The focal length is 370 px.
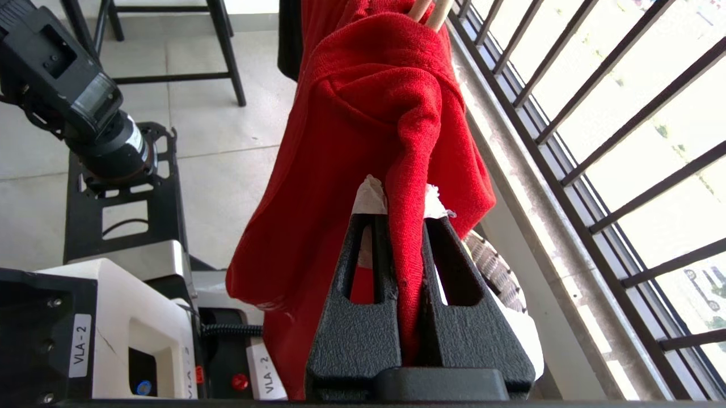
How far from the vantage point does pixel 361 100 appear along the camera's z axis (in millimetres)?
136

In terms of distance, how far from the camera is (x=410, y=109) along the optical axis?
5.12 inches

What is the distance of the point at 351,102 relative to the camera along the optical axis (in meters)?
0.14

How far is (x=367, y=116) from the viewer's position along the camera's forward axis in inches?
5.36

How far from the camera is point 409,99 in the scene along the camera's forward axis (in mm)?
129

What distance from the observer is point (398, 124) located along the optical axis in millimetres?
131

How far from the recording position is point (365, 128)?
0.453ft

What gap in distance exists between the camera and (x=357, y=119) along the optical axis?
0.451 feet

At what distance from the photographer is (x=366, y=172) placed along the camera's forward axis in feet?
0.49
